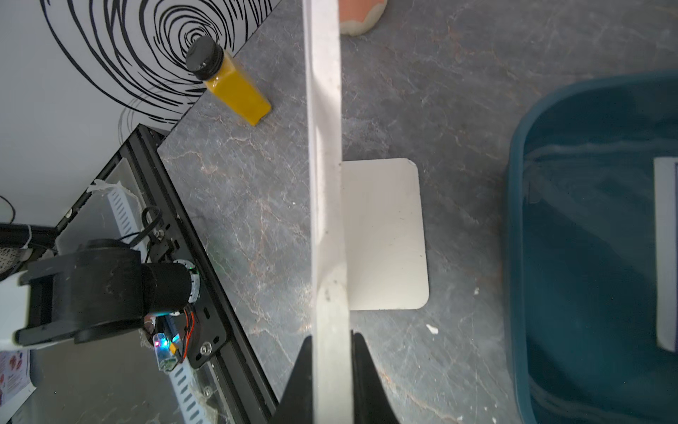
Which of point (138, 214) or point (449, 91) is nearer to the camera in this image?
point (449, 91)

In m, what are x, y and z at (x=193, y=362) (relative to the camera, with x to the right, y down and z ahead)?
(-0.180, 0.183, 0.308)

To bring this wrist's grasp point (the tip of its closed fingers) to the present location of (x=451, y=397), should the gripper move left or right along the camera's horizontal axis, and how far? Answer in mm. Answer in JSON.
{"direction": "right", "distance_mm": 110}

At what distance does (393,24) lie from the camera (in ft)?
1.008

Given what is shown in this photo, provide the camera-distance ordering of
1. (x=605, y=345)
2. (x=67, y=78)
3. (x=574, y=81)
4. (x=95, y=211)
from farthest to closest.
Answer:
(x=95, y=211) → (x=67, y=78) → (x=574, y=81) → (x=605, y=345)

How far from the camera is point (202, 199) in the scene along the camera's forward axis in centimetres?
36.7

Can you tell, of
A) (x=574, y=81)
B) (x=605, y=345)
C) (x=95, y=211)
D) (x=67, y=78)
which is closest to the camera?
(x=605, y=345)

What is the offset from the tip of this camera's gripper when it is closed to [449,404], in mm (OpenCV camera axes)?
(108, 115, 123)

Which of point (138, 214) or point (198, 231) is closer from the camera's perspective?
point (198, 231)

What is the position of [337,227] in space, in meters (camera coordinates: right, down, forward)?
(0.001, 0.004, 0.065)

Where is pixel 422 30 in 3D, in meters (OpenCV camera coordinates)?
(0.111, -0.208, 0.292)

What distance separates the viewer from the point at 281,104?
34.6 centimetres

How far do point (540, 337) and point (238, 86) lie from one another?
39.3cm

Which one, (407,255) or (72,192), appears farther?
(72,192)

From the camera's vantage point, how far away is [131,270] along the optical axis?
0.241 m

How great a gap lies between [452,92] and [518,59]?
0.223 feet

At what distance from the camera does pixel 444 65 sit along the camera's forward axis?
0.275 m

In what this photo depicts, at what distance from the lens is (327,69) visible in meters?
0.070

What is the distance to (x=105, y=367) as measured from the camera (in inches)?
14.59

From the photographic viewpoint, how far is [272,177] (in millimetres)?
330

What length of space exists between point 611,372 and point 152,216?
562mm

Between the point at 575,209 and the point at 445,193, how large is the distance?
0.106 meters

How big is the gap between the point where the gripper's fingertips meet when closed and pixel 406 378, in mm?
186

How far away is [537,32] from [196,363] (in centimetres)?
53.4

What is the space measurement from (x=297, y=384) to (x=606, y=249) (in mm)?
273

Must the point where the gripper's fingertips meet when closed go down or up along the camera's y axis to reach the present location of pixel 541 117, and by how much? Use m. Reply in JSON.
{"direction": "up", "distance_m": 0.116}

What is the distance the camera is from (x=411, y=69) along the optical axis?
28.8 centimetres
